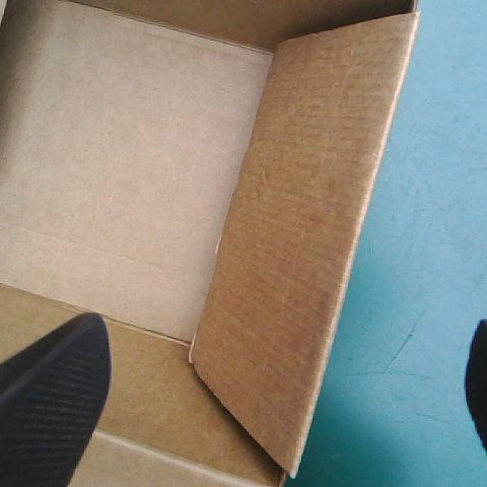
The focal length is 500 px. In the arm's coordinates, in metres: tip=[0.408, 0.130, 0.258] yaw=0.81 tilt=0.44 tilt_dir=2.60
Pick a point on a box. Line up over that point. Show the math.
Box: at (176, 161)
Spot straight below the gripper: (303, 317)
Gap right in the image ≈ -0.083 m
Gap up in the image ≈ 0.077 m
Image right, in the arm's axes = (cos(yaw), sin(yaw)) = (cos(0.81), sin(0.81)) = (0.689, 0.724)
Image up, in the arm's axes = (-sin(yaw), cos(yaw)) = (-0.724, 0.689)
Move = gap right × image right + gap up × image up = -0.083 × (0.689, 0.724) + 0.077 × (-0.724, 0.689) = (-0.113, -0.007) m
Goal = tip + move = (0.408, 0.130) + (-0.113, -0.007) = (0.295, 0.123) m
Distance to move = √((-0.113)² + (-0.007)²) = 0.113 m
Lined up before moving (within 0.02 m)? 0.113 ≥ 0.02, so no
